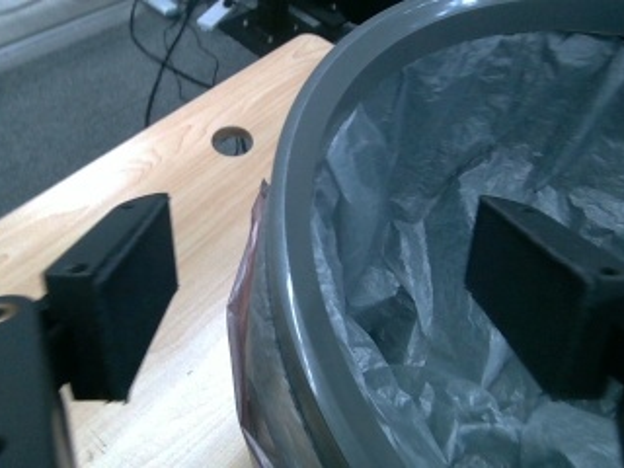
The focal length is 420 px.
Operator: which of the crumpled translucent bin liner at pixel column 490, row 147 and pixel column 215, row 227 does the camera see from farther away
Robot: Pixel column 215, row 227.
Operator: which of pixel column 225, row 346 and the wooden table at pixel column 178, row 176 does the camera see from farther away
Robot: The wooden table at pixel column 178, row 176.
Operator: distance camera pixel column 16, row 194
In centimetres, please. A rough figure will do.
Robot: 114 cm.
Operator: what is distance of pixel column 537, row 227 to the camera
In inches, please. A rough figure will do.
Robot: 4 in.
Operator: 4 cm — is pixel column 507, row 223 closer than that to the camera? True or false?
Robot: False.
